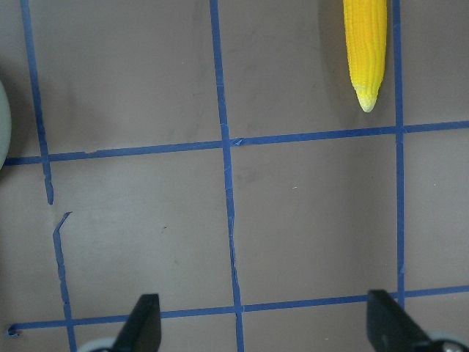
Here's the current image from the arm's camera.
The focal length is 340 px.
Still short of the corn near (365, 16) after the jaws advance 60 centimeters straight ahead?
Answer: no
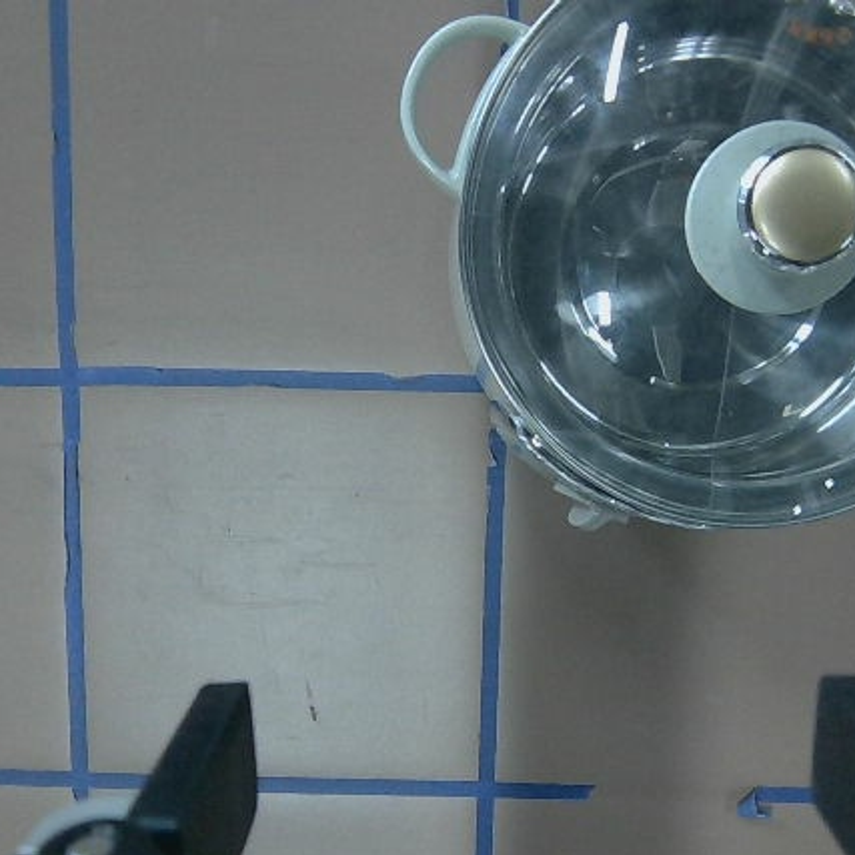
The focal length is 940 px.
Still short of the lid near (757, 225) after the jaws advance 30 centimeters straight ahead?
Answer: no
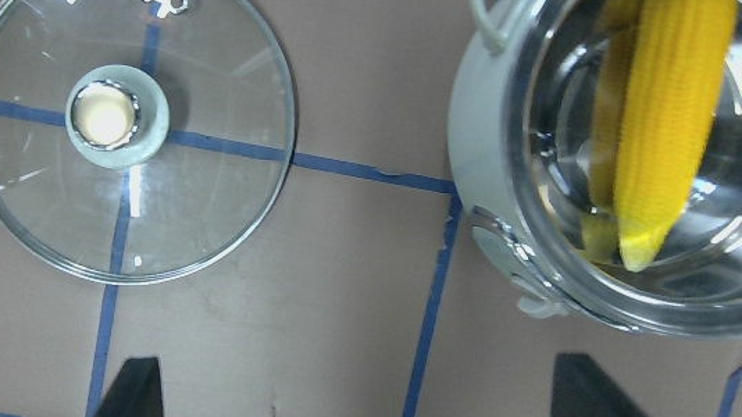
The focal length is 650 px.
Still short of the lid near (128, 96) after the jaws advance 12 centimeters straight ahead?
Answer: yes
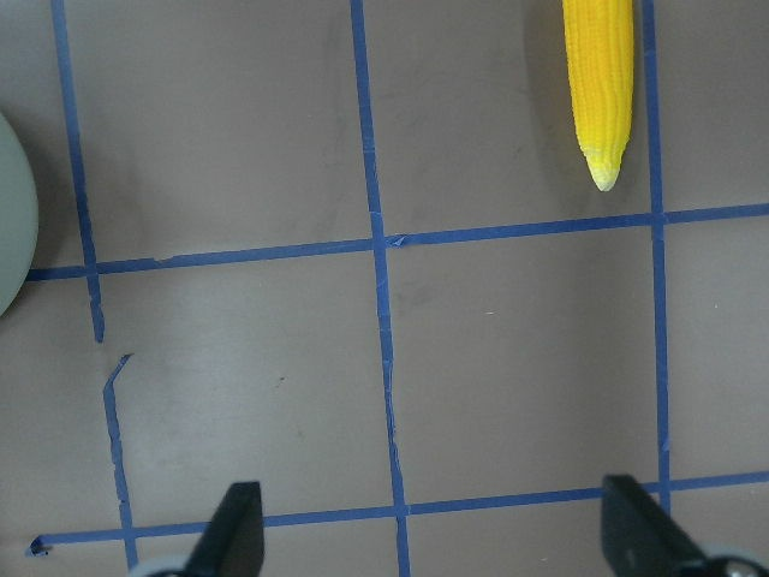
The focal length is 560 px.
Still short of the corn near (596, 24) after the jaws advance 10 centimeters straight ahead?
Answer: yes
